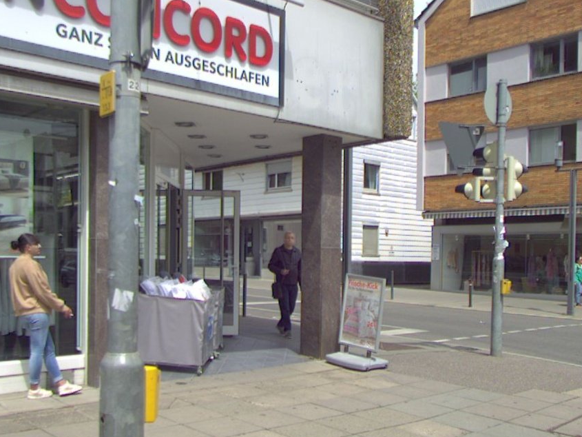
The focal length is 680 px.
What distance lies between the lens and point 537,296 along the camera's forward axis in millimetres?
24452

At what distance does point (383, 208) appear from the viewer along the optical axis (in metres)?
32.7

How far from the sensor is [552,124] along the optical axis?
24063mm

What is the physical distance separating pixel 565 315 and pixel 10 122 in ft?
50.5

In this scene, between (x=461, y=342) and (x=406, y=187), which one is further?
(x=406, y=187)

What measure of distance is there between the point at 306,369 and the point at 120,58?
20.3 feet

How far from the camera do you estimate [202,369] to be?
299 inches

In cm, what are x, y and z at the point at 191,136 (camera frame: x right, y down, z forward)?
(-140, -109, 956)

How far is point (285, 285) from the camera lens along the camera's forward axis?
11.2 meters

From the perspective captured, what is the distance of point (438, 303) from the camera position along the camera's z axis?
21.2 metres

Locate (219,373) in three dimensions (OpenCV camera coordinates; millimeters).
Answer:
(-809, 1682, 7582)

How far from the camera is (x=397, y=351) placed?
32.0ft

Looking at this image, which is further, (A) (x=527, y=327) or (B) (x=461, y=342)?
(A) (x=527, y=327)

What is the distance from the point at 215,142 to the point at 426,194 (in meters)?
18.0

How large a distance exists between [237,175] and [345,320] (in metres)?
25.1

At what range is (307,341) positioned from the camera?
915cm

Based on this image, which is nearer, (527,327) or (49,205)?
(49,205)

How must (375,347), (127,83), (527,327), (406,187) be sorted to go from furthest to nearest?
(406,187) → (527,327) → (375,347) → (127,83)

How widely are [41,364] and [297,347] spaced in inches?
157

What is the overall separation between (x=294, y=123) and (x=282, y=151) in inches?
81.7

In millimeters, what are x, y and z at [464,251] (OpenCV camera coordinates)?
(7053, 1347, 28389)

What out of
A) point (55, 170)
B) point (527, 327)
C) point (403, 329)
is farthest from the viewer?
point (527, 327)

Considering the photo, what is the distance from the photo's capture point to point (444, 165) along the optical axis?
26.4 metres
